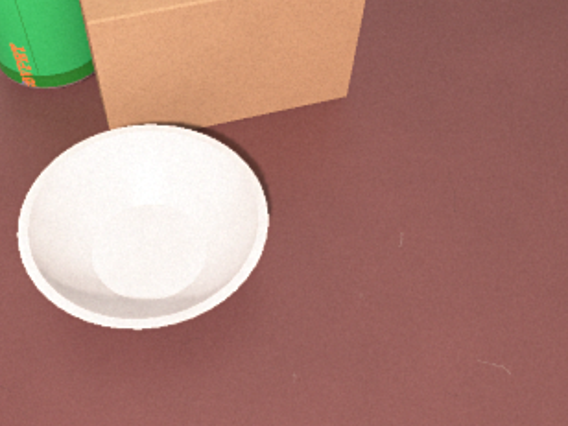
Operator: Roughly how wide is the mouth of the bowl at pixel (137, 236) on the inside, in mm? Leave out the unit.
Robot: 82
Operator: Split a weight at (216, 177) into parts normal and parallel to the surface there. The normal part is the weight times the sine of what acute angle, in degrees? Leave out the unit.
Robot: 40
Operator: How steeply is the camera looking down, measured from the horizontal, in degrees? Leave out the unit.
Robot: 54
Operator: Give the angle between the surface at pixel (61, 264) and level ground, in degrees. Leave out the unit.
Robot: 47
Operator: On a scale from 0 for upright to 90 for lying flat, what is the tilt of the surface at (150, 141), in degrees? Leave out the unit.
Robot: 34
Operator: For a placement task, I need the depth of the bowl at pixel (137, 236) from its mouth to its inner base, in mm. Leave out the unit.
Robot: 21
